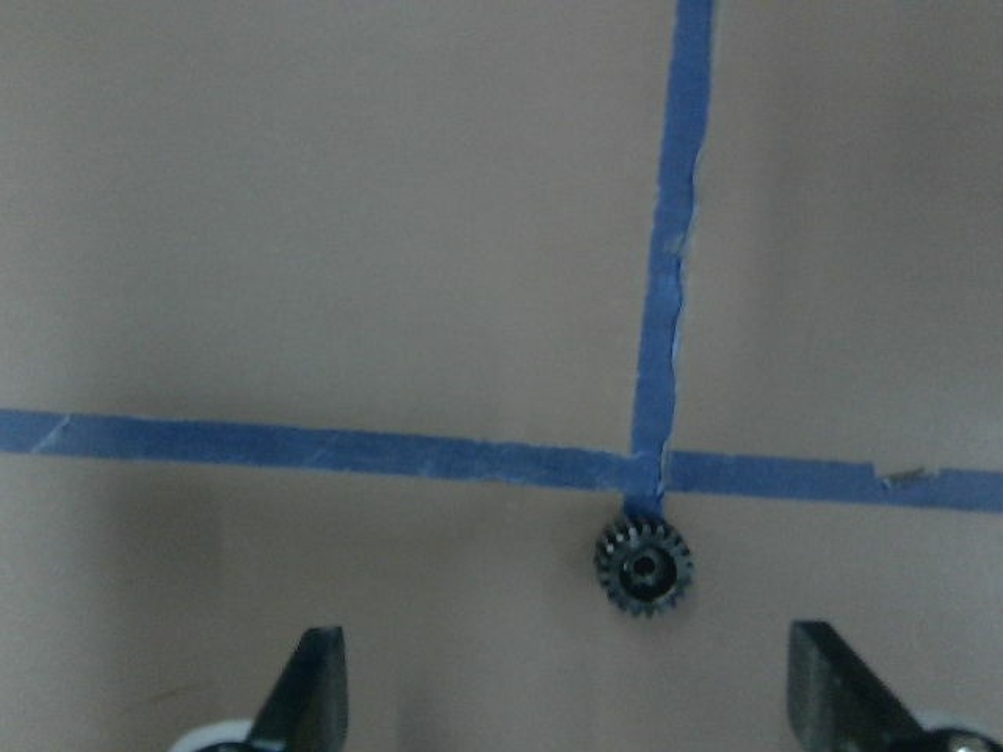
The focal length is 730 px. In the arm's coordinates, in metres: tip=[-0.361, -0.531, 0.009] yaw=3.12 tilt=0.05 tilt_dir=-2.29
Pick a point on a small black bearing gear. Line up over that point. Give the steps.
Small black bearing gear: at (643, 556)
Going straight down, the gripper lands at: (554, 608)
Offset right in the picture ≈ 0.021 m
Offset up in the picture ≈ 0.014 m
Picture right, in the arm's axes = (cos(yaw), sin(yaw)) = (cos(3.12), sin(3.12)) = (-1.000, 0.022)
Picture up, in the arm's axes = (-sin(yaw), cos(yaw)) = (-0.022, -1.000)
Move = offset right × picture right + offset up × picture up = 0.021 × (-1.000, 0.022) + 0.014 × (-0.022, -1.000) = (-0.021, -0.014) m
Target = tip + move = (-0.361, -0.531) + (-0.021, -0.014) = (-0.382, -0.545) m
Distance to move = √((-0.021)² + (-0.014)²) = 0.025 m
Lined up before the move (within 0.02 m)? 0.025 ≥ 0.02, so no
